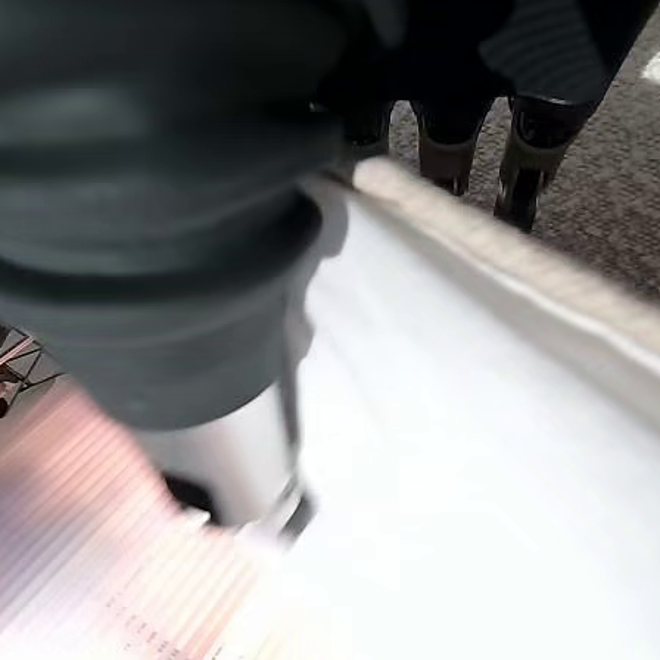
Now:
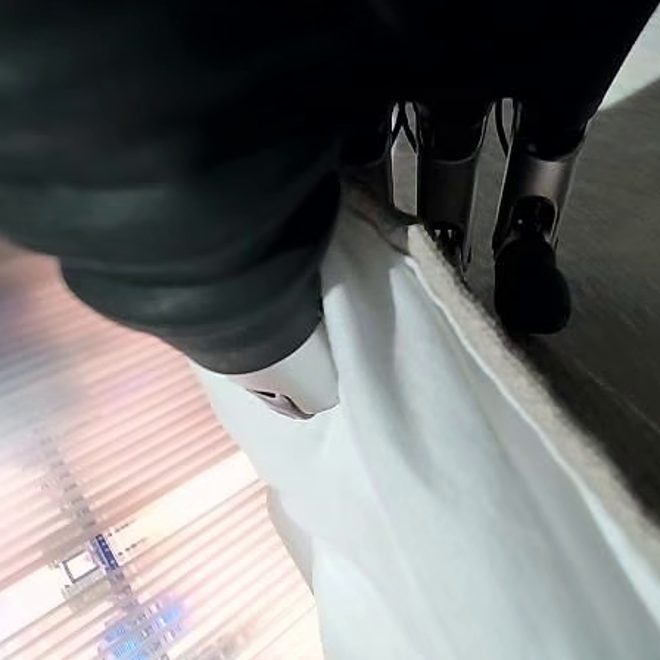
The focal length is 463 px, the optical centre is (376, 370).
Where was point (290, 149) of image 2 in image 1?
on the gripper
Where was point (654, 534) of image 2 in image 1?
moved
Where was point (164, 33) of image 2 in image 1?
on the gripper
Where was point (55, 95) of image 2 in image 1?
on the gripper
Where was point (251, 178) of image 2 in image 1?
on the gripper
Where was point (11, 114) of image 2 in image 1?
on the gripper
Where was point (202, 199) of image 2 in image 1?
on the gripper
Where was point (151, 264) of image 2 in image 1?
on the gripper
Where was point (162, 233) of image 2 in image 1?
on the gripper
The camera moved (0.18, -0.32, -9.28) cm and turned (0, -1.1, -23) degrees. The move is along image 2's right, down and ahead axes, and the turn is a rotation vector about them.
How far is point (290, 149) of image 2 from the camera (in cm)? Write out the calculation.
In image 1: it moves with the camera, so can't triangulate
Depth by eye ≈ 7.0 cm
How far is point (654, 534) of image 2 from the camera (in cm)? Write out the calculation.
In image 1: it moved, so can't triangulate
Depth by eye ≈ 8.4 cm
